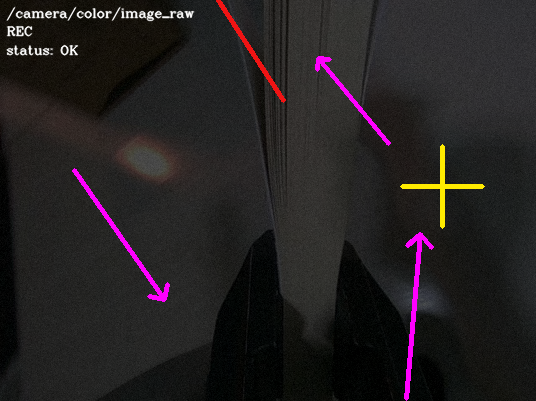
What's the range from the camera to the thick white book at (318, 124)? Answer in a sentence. From where the picture was taken, the thick white book at (318, 124) is about 2.7 inches away.
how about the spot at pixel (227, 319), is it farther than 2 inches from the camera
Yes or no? Yes
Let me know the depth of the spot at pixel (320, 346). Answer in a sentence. The range from the camera to the spot at pixel (320, 346) is 3.1 inches.
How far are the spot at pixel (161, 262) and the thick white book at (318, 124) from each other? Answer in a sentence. The straight-line distance between the spot at pixel (161, 262) and the thick white book at (318, 124) is 37.6 inches.
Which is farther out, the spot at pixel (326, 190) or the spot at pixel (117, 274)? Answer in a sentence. Out of the spot at pixel (326, 190) and the spot at pixel (117, 274), the one further from the camera is the spot at pixel (117, 274).
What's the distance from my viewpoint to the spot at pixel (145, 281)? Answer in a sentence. In this image, the depth of the spot at pixel (145, 281) is roughly 37.6 inches.
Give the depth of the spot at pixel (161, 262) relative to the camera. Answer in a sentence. The camera is separated from the spot at pixel (161, 262) by 37.4 inches.
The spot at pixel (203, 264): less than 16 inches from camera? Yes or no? No
